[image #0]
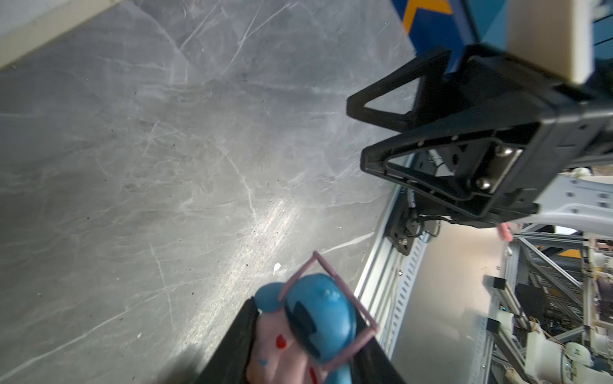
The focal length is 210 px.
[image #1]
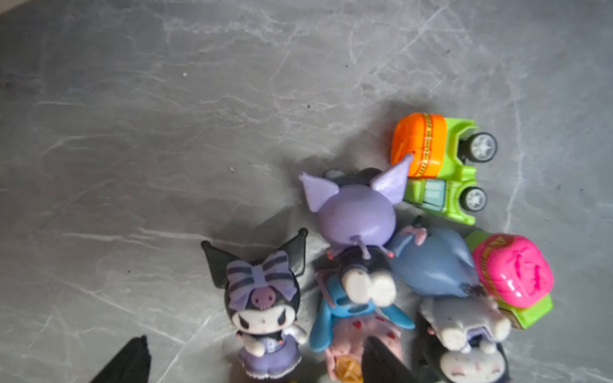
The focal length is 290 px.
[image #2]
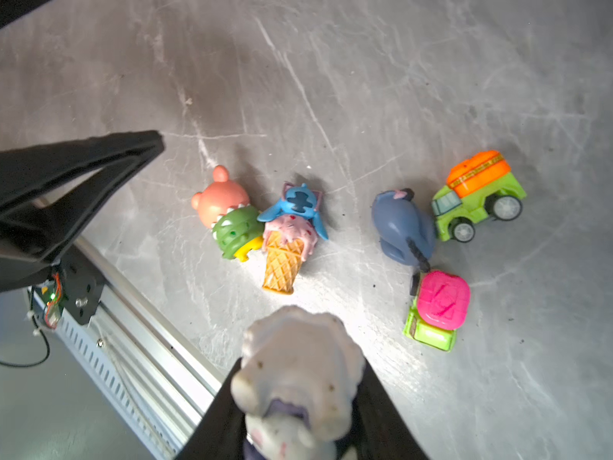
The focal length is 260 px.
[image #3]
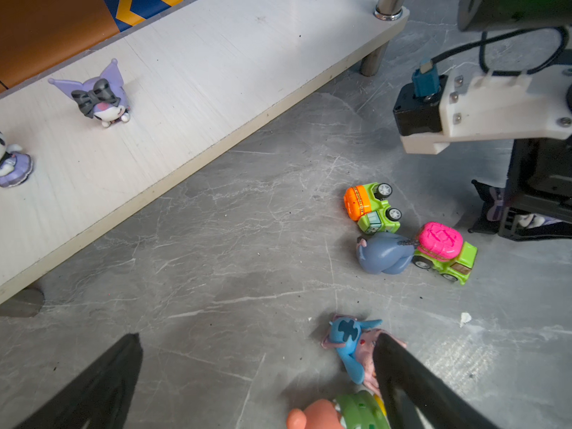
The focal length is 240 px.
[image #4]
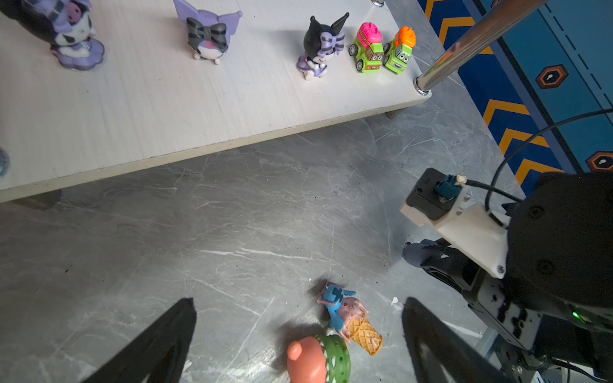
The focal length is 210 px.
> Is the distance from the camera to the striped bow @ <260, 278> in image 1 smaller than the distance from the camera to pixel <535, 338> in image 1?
yes
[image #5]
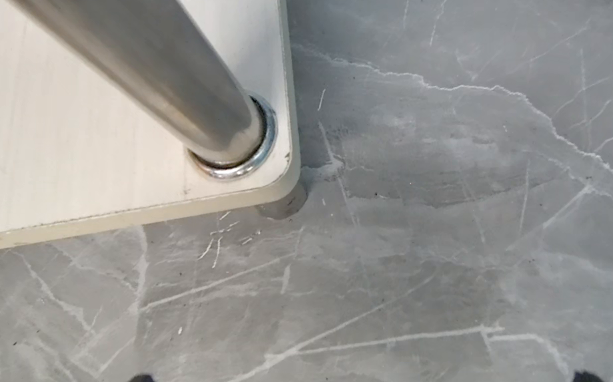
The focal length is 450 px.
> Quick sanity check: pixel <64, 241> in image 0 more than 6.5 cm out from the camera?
yes
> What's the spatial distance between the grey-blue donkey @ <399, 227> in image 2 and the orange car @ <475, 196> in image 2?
around 4.4 cm
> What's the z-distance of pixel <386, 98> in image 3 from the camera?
around 32.0 cm
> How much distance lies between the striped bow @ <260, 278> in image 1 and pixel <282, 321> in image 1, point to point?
around 2.2 cm
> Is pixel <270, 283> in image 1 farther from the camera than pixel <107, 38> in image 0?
no
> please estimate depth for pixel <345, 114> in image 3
around 30.7 cm
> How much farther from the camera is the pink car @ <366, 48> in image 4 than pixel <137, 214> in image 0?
9.5 cm
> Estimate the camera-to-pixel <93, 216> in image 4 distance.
around 19.4 cm
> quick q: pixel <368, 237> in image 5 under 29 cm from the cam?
yes
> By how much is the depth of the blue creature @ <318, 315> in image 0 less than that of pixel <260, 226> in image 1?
9.4 cm
